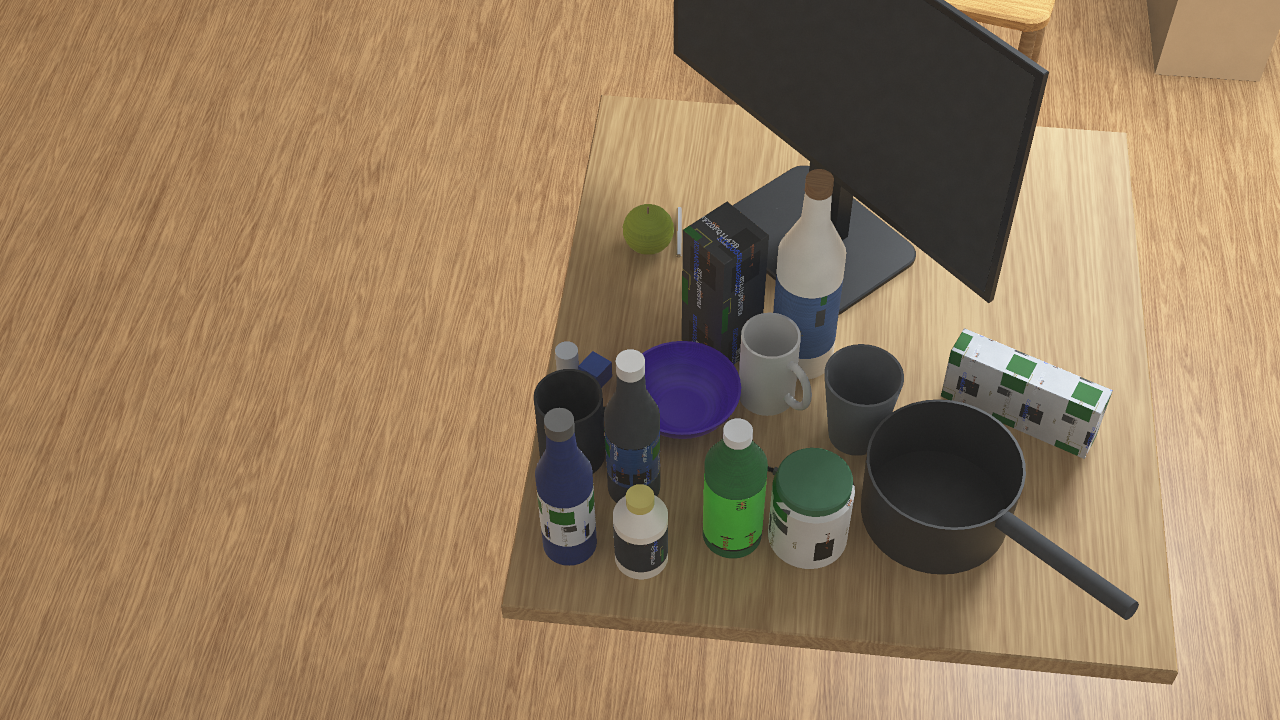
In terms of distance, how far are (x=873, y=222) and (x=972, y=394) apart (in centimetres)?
30.4

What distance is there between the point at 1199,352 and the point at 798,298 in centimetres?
153.9

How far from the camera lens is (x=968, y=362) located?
1.845 metres

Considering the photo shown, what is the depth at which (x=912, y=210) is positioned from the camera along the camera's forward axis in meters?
1.857

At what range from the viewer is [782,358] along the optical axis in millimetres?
1820

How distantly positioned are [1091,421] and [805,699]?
0.998m

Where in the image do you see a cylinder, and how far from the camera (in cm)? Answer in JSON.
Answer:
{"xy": [566, 356], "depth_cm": 191.6}

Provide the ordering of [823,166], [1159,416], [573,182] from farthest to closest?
[573,182] → [1159,416] → [823,166]

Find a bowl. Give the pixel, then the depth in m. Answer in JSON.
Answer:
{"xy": [691, 387], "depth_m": 1.924}

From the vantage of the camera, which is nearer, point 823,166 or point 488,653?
point 823,166

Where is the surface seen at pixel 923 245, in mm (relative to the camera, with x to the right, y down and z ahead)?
(328, -133, 1877)

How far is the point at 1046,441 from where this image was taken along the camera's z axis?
1.871 metres

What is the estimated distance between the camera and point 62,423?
301.2 centimetres

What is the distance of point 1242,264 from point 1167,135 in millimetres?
374

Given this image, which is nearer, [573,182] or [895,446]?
[895,446]

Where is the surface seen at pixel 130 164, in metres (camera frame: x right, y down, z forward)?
(-1.078, -0.414, 3.430)

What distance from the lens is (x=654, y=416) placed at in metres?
1.721

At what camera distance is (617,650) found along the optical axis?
2.705 metres

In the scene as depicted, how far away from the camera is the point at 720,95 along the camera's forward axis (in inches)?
139.24
